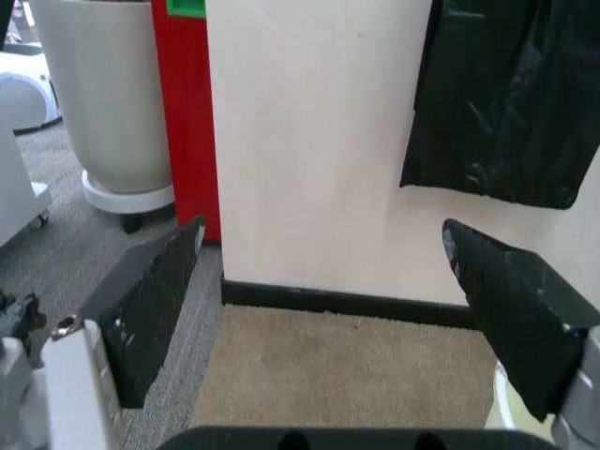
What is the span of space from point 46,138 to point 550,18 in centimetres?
183.2

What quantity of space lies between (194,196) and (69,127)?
376 millimetres

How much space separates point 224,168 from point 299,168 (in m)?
0.16

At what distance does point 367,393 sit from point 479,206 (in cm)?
37.6

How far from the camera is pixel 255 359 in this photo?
67.8 cm

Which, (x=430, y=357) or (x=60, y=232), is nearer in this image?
(x=430, y=357)

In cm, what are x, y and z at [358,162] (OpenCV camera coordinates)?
(12.4, -9.8, 61.8)

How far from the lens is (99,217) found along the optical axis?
1012 mm

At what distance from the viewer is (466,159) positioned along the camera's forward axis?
21.29 inches

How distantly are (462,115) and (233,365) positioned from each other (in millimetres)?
582

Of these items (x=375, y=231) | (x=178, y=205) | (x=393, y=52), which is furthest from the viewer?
(x=178, y=205)

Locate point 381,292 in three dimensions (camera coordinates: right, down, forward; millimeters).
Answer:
(204, 120, 744)

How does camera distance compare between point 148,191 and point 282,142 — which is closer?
point 282,142

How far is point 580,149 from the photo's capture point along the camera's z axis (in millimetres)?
514

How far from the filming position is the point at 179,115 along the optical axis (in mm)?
746

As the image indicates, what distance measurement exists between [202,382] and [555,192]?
732 millimetres

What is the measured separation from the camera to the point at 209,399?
2.009 ft

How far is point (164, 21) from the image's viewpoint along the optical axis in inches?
26.46

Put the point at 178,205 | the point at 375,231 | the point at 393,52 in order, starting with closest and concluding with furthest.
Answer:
the point at 393,52 < the point at 375,231 < the point at 178,205

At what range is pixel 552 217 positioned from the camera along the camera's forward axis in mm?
633

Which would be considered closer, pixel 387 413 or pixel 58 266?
pixel 387 413

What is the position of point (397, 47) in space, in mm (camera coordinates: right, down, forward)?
(176, -237, 532)

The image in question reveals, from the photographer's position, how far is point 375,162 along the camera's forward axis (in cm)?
61.5
